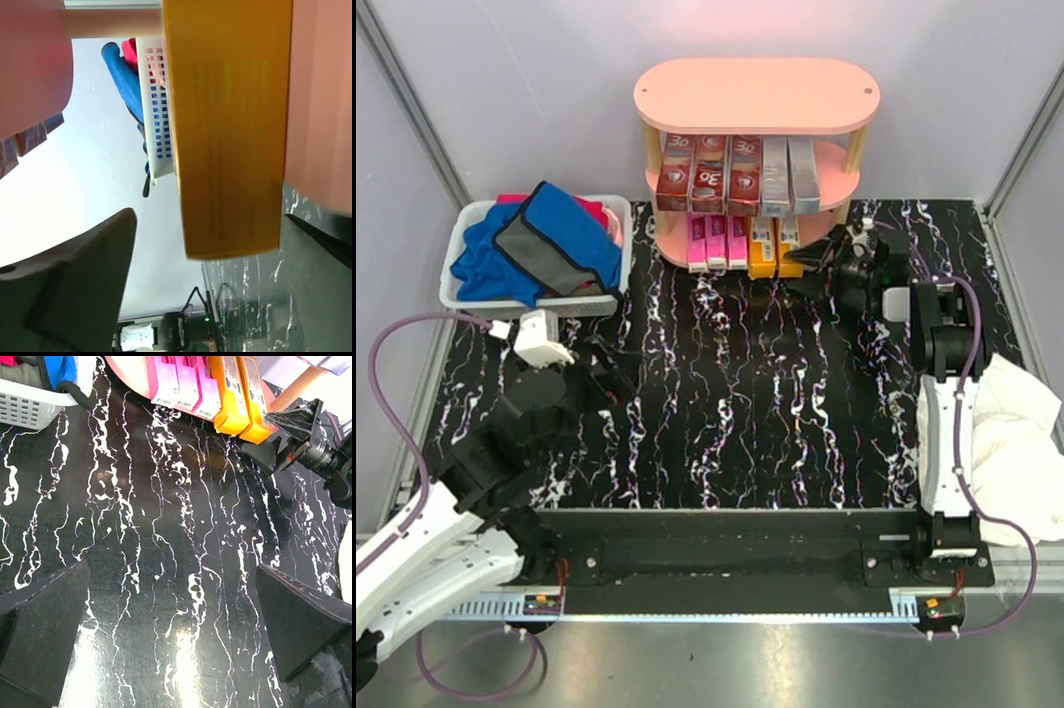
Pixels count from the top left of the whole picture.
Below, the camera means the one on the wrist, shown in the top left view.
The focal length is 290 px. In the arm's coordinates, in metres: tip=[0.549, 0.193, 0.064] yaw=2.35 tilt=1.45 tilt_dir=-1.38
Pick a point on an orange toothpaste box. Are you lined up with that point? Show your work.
Orange toothpaste box: pixel (228, 147)
Spot straight below the gripper: (307, 209)
Error right in the picture ≈ 0.035 m (as if seen from straight overhead; perspective puts the point's pixel left of the landing spot)
Error up in the picture ≈ 0.043 m
Picture right, in the arm's axes = (cos(yaw), sin(yaw)) = (cos(2.35), sin(2.35)) = (-0.703, 0.711)
Picture up, in the arm's axes = (-sin(yaw), cos(yaw)) = (-0.711, -0.703)
Move = error right * picture right + error up * picture up = 0.035 * (-0.703, 0.711) + 0.043 * (-0.711, -0.703) = (-0.055, -0.005) m
Target = tip + move = (0.549, 0.193) + (-0.055, -0.005) = (0.494, 0.188) m
Distance to move = sqrt((-0.055)^2 + (-0.005)^2) = 0.055 m
Lined up (within 0.02 m)? 0.055 >= 0.02, so no
